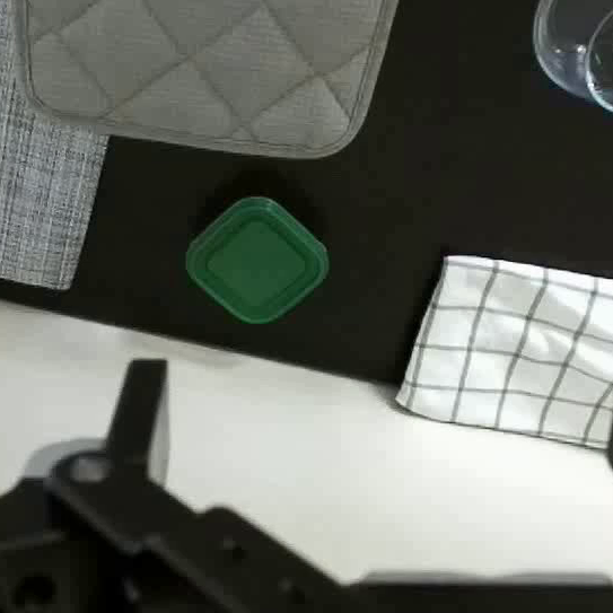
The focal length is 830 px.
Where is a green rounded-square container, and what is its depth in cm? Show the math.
Location: (255, 255)
Edges: (215, 220), (298, 303)
Span in the image = √((298 - 215)² + (303 - 220)²) = 117 px
True span ≈ 9.2 cm
Depth = focal length × true span / span in the image = 830 × 9.2 / 117 = 65.3 cm
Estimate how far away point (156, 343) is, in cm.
70.4
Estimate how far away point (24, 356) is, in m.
0.665
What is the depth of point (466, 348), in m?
0.675
